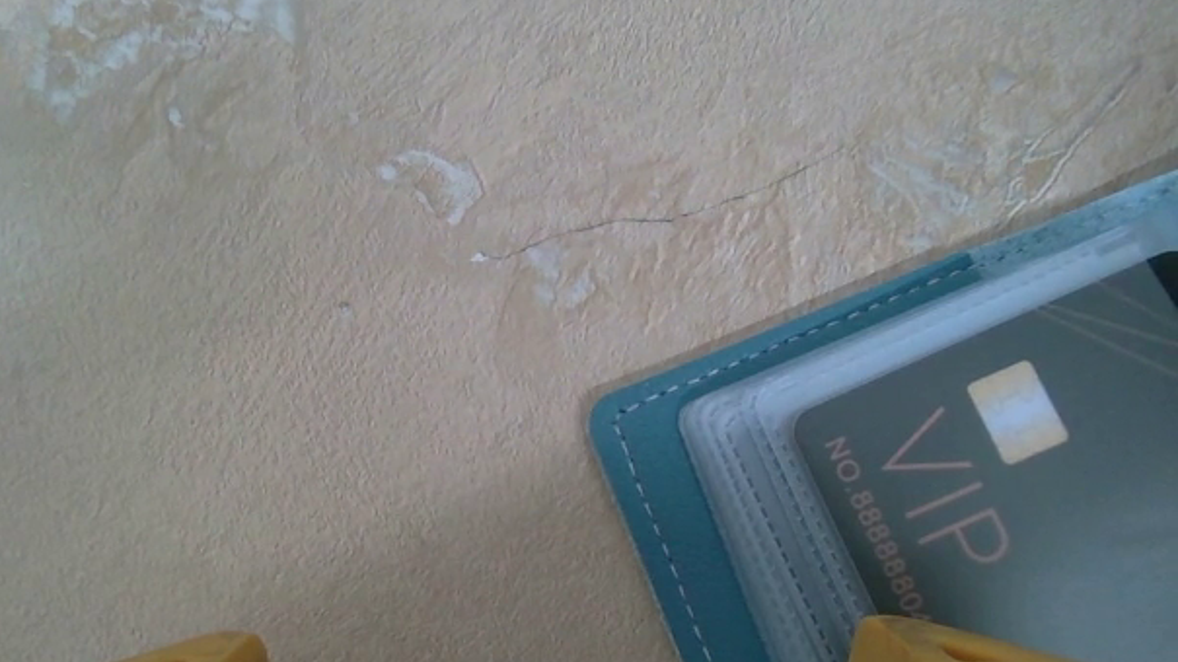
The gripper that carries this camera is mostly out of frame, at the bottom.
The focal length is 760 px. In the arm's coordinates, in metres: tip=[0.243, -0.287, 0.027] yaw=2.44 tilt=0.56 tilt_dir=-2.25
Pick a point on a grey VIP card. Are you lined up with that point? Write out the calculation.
Grey VIP card: pixel (1023, 483)
Where the gripper would land: (554, 635)
Offset right in the image ≈ 0.056 m
Offset up in the image ≈ 0.022 m
Image right, in the arm's axes = (cos(yaw), sin(yaw)) = (cos(2.44), sin(2.44)) = (-0.764, 0.645)
Image up, in the arm's axes = (-sin(yaw), cos(yaw)) = (-0.645, -0.764)
Move = offset right * image right + offset up * image up = 0.056 * (-0.764, 0.645) + 0.022 * (-0.645, -0.764) = (-0.057, 0.019) m
Target = tip + move = (0.243, -0.287) + (-0.057, 0.019) = (0.186, -0.268) m
Length of the move = sqrt((-0.057)^2 + 0.019^2) = 0.060 m
Lined up (within 0.02 m)? 0.060 >= 0.02, so no
